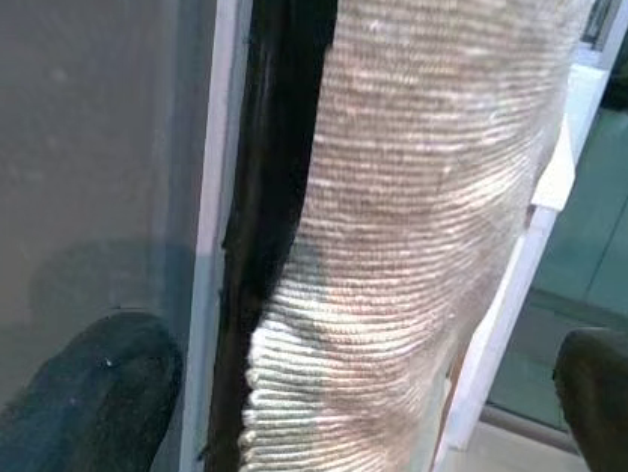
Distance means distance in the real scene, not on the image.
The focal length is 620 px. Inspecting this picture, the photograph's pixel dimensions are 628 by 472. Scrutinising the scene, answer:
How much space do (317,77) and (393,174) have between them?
0.060ft

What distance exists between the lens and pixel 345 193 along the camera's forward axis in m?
0.09

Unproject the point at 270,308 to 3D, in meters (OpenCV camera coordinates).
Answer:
(-0.007, 0.012, 0.099)

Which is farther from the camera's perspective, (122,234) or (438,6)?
(122,234)

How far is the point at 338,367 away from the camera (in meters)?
0.10

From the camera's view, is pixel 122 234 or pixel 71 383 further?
pixel 122 234

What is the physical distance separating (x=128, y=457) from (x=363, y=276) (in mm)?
44

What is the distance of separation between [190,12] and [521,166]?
61 millimetres

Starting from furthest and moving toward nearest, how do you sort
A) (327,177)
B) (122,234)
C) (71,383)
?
(122,234), (327,177), (71,383)

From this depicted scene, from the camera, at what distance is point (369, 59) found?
0.279 feet

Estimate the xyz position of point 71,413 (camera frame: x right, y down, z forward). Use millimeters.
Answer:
(-27, 20, 67)

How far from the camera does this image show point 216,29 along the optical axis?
0.09 m

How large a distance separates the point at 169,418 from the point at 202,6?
0.210 feet

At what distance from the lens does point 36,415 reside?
6.7 cm

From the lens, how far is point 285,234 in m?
0.10

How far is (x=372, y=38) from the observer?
0.08 m

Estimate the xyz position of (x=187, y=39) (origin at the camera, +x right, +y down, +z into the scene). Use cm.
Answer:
(-2.0, -3.1, 10.0)

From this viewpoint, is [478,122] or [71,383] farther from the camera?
[478,122]

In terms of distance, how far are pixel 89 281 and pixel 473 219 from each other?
7.5cm

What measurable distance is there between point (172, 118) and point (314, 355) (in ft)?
0.15

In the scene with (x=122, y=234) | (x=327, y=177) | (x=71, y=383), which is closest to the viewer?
(x=71, y=383)

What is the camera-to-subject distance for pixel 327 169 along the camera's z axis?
0.09 meters

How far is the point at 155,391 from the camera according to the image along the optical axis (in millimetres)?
90
